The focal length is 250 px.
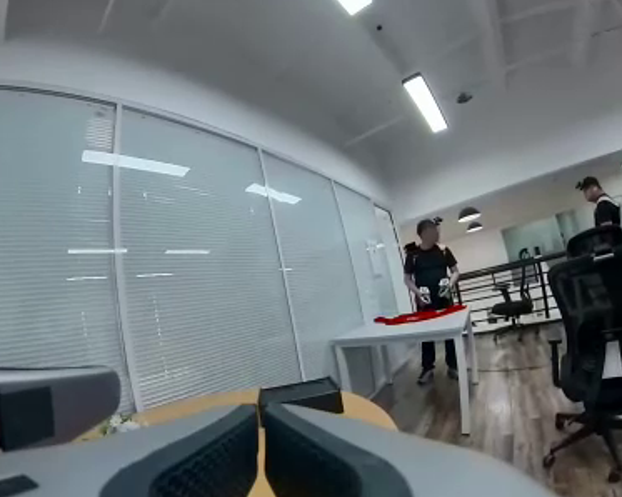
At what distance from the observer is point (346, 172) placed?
3299mm

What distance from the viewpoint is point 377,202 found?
13.062ft

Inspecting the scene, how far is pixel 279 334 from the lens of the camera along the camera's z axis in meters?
1.558

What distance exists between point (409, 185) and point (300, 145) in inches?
105.59

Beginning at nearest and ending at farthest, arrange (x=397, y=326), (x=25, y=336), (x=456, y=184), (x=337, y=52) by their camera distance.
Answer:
(x=25, y=336) < (x=397, y=326) < (x=337, y=52) < (x=456, y=184)

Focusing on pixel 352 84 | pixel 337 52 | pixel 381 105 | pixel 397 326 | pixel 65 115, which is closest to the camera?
pixel 65 115

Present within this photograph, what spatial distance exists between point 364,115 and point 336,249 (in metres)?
2.382

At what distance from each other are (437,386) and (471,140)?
148.78 inches

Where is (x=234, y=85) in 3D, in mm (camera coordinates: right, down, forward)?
(-621, -1478, 2029)

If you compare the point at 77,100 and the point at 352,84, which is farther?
the point at 352,84

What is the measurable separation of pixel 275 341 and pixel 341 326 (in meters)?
0.815

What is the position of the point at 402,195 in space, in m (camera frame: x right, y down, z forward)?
(1.664, -0.958, 4.603)

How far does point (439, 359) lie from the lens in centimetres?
306.9

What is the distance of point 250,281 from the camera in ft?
4.926

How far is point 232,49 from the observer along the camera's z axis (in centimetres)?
213.8

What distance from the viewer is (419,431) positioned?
1.514m

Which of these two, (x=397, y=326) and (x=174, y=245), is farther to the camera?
(x=397, y=326)

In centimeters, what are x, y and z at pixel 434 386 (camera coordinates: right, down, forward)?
(129.2, 132.3, 226.2)

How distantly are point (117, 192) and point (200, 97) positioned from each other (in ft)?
3.616

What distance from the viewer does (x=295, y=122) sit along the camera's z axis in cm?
266.9

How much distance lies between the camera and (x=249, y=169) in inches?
71.14

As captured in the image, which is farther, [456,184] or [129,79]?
[456,184]

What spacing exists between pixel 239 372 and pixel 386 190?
412.4 cm
